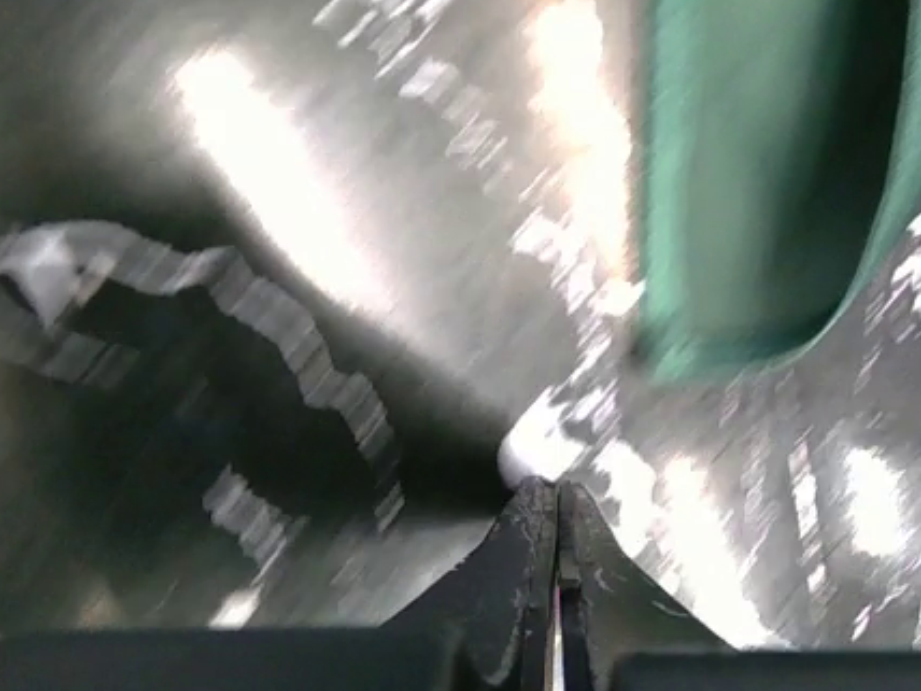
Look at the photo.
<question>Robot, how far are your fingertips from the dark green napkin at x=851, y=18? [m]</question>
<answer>0.103</answer>
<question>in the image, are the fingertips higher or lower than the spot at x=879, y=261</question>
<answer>lower</answer>
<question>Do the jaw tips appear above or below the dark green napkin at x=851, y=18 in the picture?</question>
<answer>below</answer>
